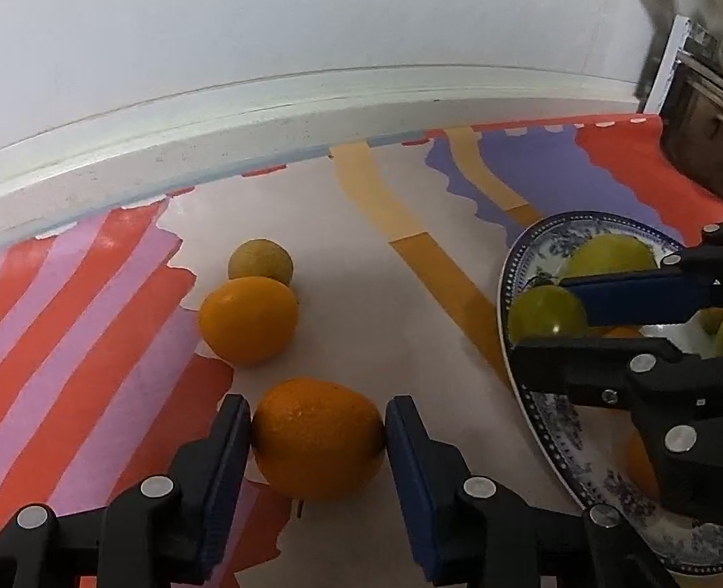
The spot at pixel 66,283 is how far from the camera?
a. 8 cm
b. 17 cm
b.
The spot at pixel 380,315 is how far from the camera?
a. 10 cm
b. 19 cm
b.
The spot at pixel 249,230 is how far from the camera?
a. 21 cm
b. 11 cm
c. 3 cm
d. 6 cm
a.
